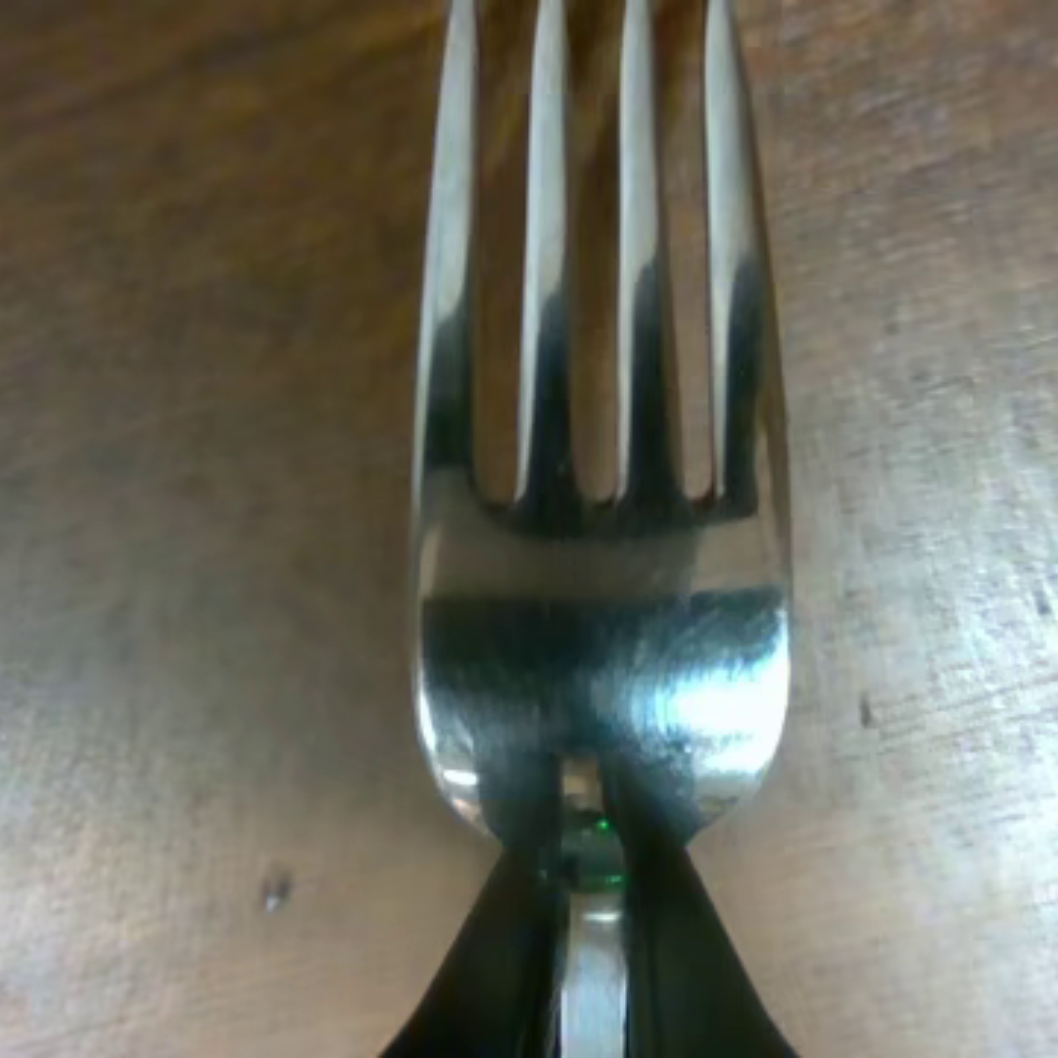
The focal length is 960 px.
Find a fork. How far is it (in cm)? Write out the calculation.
Location: (601, 601)
Opposite edges: (412, 529), (789, 529)
Size in the image = 789 - 412 = 377 px
Real size ~ 3.1 cm
Depth = focal length * real size / size in the image = 960 * 3.1 / 377 = 7.9 cm
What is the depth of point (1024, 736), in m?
0.099
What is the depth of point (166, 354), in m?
0.077
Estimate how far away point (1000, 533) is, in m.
0.087
